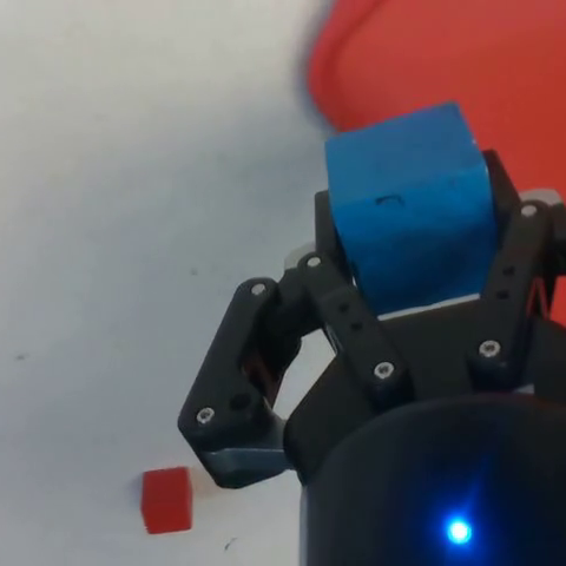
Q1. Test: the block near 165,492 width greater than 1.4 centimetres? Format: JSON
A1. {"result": true}

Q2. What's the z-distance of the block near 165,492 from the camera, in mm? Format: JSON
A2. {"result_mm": 472}

